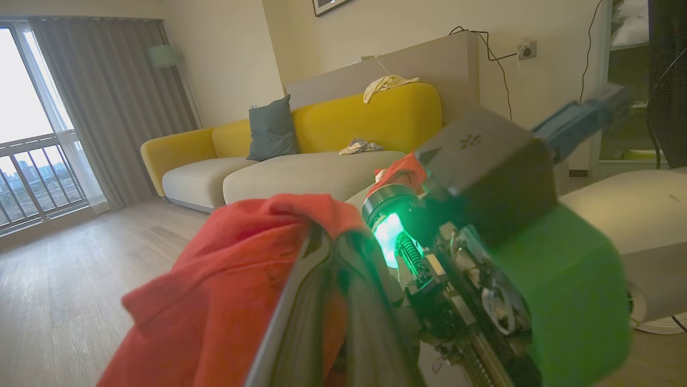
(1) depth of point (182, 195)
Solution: 86.7 in
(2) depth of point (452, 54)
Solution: 56.0 in
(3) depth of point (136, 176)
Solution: 119.0 in
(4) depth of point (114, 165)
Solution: 113.2 in
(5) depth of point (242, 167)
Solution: 73.7 in
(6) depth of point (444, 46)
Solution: 56.6 in
